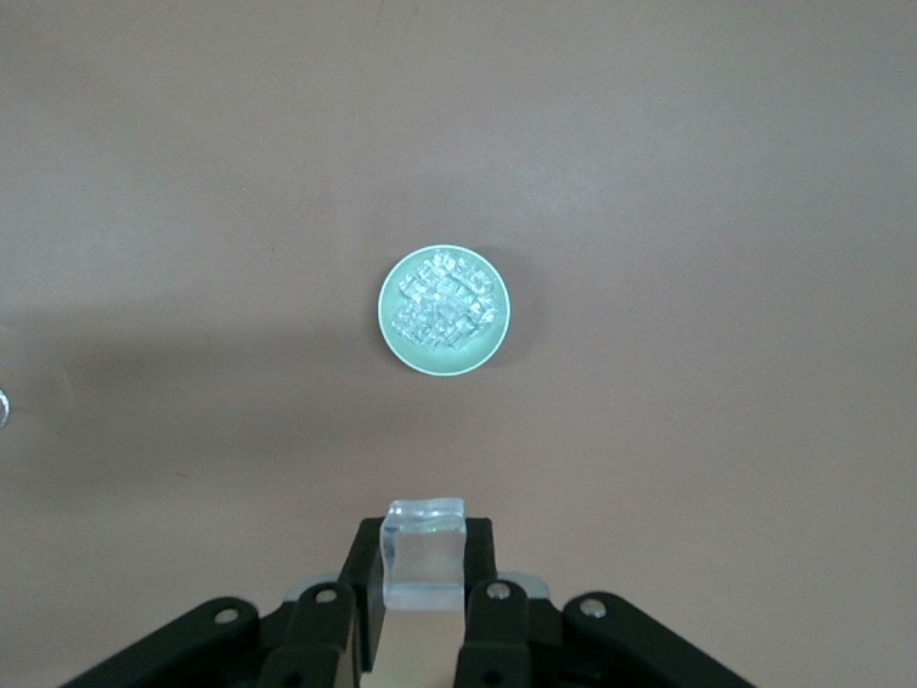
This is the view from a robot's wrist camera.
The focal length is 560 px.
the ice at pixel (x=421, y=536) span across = 2 cm
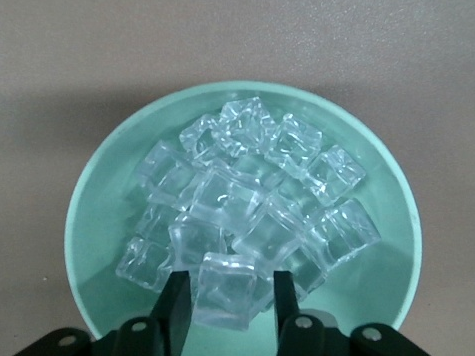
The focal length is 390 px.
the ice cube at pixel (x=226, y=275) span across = 2 cm
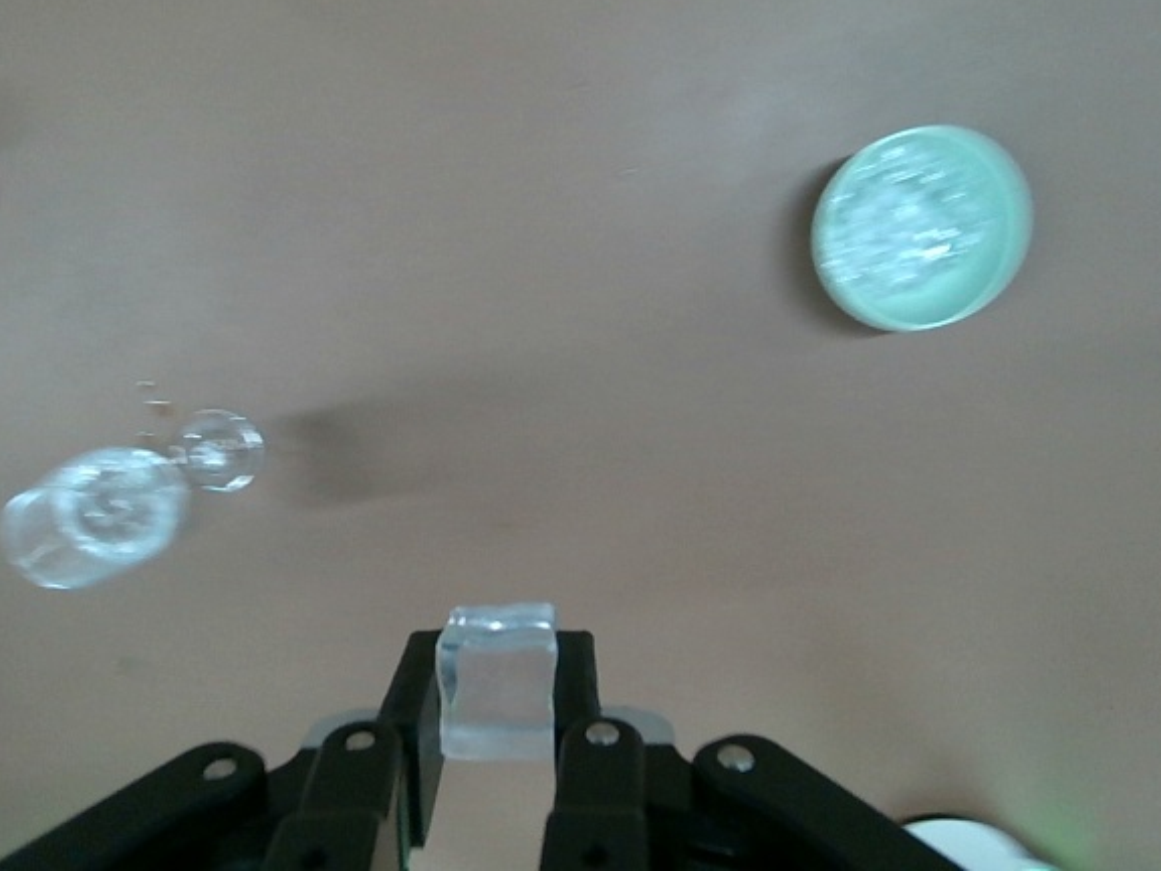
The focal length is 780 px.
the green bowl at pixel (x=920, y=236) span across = 14 cm
